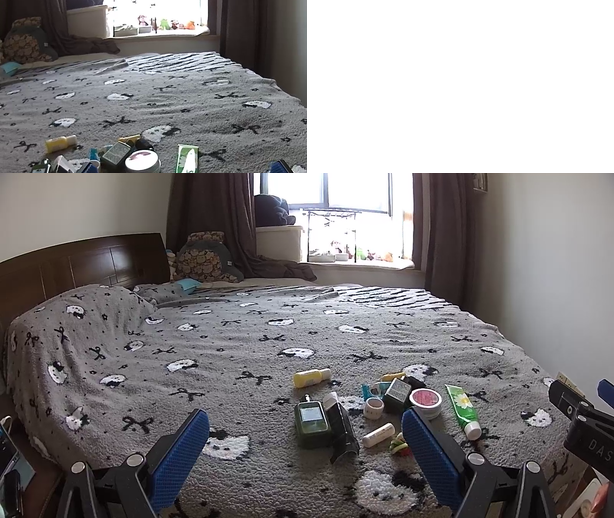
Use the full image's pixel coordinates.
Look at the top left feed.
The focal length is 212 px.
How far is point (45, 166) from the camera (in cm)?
33.7
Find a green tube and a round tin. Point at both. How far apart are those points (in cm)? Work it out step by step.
Green tube: at (186, 168), depth: about 37.6 cm
Round tin: at (143, 164), depth: about 36.9 cm
Difference in the image plane: about 7.8 cm
Depth difference = 37.6 - 36.9 = 0.7 cm
Distance = sqrt(difference in the image plane^2 + depth difference^2) = sqrt(7.8^2 + 0.7^2) = 7.8 cm
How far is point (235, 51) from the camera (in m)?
1.794
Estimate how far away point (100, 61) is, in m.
1.361
